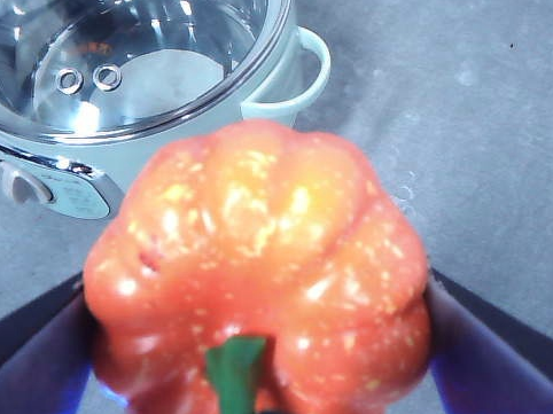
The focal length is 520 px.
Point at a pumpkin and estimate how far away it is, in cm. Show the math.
Location: (264, 249)
Endpoints: (85, 287), (425, 287)
Size in the image = 425 - 85 = 340 px
Actual size ≈ 6.5 cm
Distance from the camera = focal length × actual size / size in the image = 520 × 6.5 / 340 = 9.9 cm
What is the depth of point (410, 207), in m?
0.407
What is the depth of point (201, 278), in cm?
9.4
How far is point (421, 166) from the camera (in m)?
0.423
